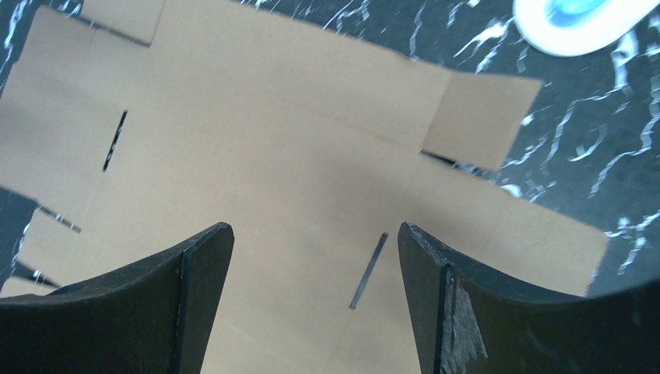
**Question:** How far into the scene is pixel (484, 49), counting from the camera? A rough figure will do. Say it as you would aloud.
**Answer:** twenty-three centimetres

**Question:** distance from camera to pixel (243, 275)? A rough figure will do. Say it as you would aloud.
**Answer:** twenty-seven centimetres

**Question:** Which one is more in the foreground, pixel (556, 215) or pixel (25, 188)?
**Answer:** pixel (556, 215)

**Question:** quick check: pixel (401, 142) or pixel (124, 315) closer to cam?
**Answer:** pixel (124, 315)

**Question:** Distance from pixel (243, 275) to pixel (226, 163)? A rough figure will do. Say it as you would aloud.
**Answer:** nine centimetres

